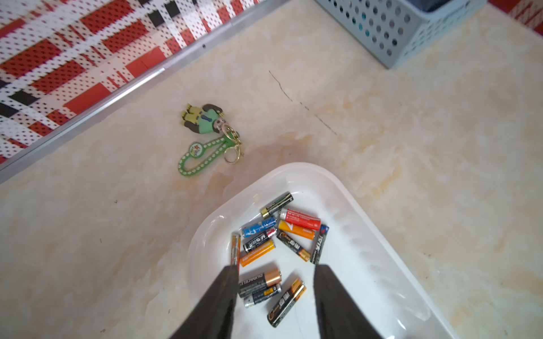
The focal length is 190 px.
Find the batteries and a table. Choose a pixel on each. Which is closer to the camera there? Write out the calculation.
Batteries: pixel (295, 230), depth ≈ 22.4 cm
Table: pixel (411, 146), depth ≈ 25.4 cm
Depths: 22.4 < 25.4
Closer: batteries
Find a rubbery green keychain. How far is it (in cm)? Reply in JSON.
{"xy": [208, 121], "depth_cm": 26.5}
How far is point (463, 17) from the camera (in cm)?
29.6
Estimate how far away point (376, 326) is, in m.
0.20
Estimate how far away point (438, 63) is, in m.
0.29
